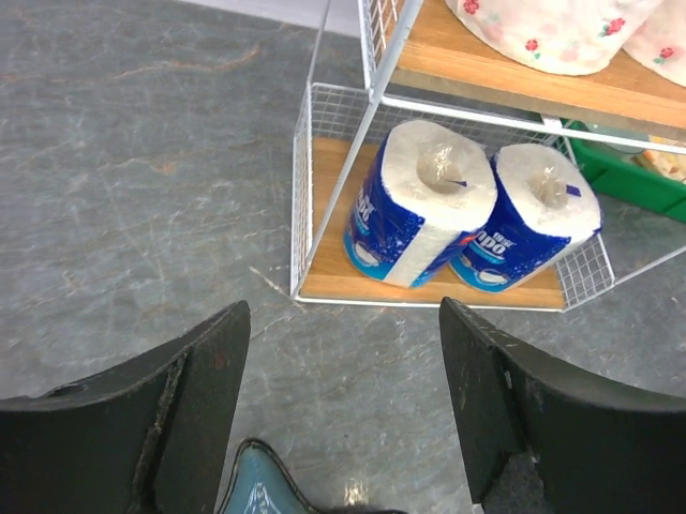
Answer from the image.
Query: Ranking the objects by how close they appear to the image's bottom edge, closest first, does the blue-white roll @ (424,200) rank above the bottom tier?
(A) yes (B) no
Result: B
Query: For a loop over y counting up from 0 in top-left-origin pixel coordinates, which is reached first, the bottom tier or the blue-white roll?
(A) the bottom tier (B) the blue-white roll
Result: B
